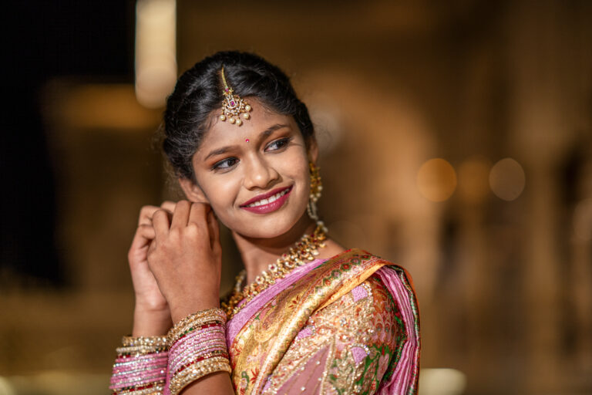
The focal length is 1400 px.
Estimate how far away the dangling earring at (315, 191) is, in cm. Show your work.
Edges: (316, 165), (313, 220)
Physical size ≈ 6.3 cm
Size in pixels = sqrt((316 - 313)^2 + (220 - 165)^2) = 55 px
Distance = focal length * physical size / size in pixels = 1400 * 6.3 / 55 = 160.4 cm
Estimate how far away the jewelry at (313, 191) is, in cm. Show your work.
Edges: (315, 164), (313, 220)
Physical size ≈ 6.4 cm
Size in pixels = sqrt((315 - 313)^2 + (220 - 164)^2) = 56 px
Distance = focal length * physical size / size in pixels = 1400 * 6.4 / 56 = 160.0 cm
